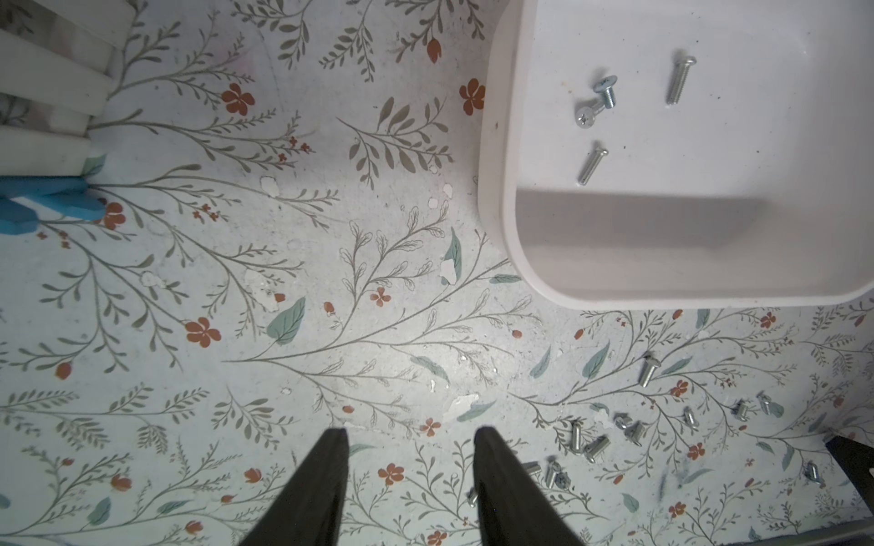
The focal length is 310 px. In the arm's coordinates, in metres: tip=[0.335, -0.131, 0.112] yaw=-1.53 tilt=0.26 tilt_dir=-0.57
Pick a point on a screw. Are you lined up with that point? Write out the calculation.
Screw: at (687, 61)
Where the gripper would land: (393, 309)
Error right in the picture ≈ 0.175 m
Error up in the picture ≈ 0.138 m
Picture right, in the arm's axes = (cos(yaw), sin(yaw)) = (cos(-1.53), sin(-1.53)) = (0.041, -0.999)
Picture up, in the arm's axes = (-sin(yaw), cos(yaw)) = (0.999, 0.041)
Move = error right · picture right + error up · picture up = 0.175 · (0.041, -0.999) + 0.138 · (0.999, 0.041) = (0.145, -0.169) m
Target = tip + move = (0.335, -0.131) + (0.145, -0.169) = (0.480, -0.300) m
Distance to move = √(0.145² + (-0.169)²) = 0.223 m
Lined up (within 0.02 m)? 0.223 ≥ 0.02, so no
